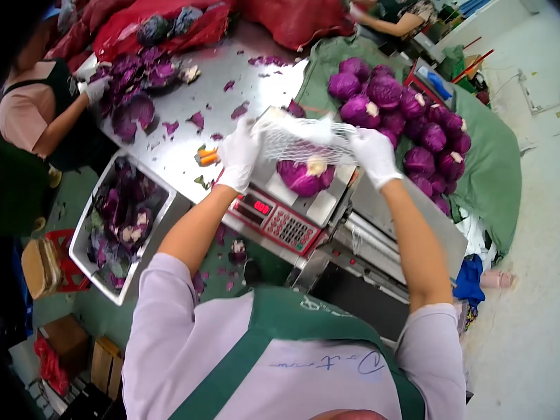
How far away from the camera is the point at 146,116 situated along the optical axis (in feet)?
1.842

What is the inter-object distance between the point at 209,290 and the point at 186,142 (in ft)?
3.365

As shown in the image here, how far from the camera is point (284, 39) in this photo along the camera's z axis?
0.624 metres

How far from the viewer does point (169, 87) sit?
1.927ft

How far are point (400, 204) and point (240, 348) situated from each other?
308 mm

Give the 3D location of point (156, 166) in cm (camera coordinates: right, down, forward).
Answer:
(-36.9, -13.1, 55.8)

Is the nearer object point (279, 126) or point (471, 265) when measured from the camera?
point (279, 126)

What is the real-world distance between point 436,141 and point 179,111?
0.850 metres

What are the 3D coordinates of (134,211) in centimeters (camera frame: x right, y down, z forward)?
(-57.9, 0.0, 71.5)

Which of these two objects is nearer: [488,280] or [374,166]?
[374,166]

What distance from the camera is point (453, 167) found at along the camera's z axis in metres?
0.549

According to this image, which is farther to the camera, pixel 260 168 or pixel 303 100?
pixel 303 100

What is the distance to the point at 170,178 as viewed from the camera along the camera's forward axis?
558 mm

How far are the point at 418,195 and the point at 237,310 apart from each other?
1.690ft

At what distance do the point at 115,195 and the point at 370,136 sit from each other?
865 millimetres

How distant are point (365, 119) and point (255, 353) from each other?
0.641 metres

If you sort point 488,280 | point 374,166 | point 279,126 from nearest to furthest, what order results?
point 374,166, point 279,126, point 488,280

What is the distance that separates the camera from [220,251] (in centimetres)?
129.5

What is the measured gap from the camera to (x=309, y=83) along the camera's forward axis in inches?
26.11

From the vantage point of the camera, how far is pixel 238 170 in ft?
1.243

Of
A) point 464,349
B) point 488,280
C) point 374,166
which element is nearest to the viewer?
point 374,166

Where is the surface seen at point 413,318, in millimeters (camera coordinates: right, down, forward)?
(198, 163, 248)

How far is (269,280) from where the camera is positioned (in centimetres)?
134.7
